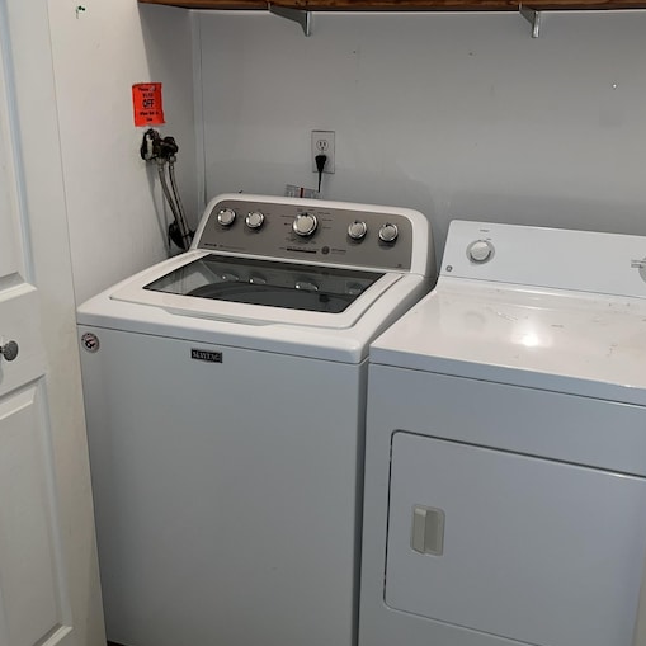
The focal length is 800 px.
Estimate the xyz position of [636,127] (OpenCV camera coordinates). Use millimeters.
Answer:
(799, -498, 2016)

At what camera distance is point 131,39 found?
205cm

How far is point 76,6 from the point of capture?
71.4 inches

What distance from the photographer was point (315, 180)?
7.80 ft

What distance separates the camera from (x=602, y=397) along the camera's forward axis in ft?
4.76

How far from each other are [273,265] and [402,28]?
73 cm

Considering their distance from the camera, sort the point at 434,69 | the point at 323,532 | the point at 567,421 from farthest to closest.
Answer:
the point at 434,69
the point at 323,532
the point at 567,421

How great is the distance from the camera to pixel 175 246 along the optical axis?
237 cm

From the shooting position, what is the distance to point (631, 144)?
203 centimetres

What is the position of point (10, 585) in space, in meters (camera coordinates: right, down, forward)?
(-0.64, 0.54, 1.66)

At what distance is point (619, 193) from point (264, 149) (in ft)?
3.36

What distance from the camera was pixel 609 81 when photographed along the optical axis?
2.01 m

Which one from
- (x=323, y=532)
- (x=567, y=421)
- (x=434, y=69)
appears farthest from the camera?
(x=434, y=69)

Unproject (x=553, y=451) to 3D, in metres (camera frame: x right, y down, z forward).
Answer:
(0.44, 0.25, 1.51)

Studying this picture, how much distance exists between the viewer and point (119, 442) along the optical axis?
1.89 metres

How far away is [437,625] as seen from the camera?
5.61ft

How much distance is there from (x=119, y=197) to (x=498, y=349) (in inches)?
41.5

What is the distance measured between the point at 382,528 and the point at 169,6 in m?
1.50

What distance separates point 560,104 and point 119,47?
1.13 m

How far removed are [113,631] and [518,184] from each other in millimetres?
1601

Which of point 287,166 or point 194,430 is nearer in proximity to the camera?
point 194,430

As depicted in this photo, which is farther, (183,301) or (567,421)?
(183,301)

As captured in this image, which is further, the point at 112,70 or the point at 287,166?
the point at 287,166
